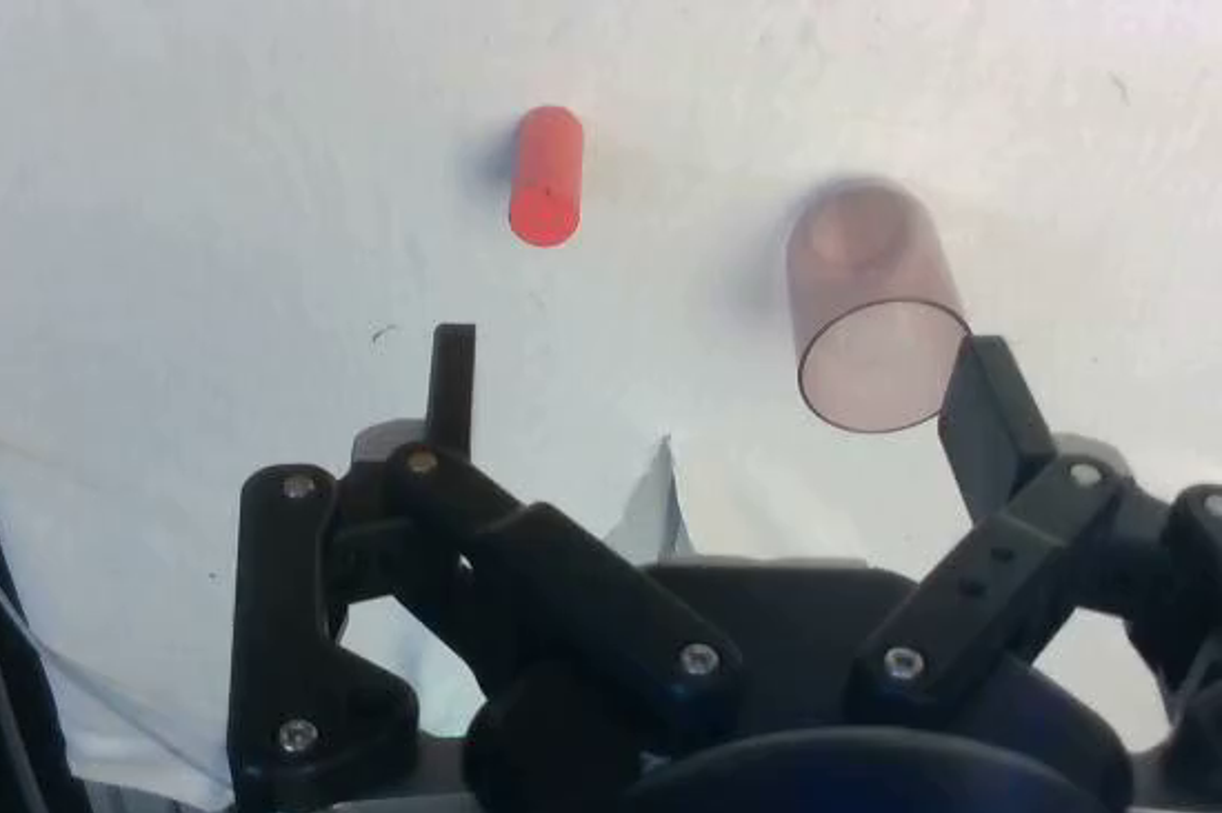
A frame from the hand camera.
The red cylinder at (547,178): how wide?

27 mm wide.

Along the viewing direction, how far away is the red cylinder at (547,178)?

I'd estimate 527 mm.

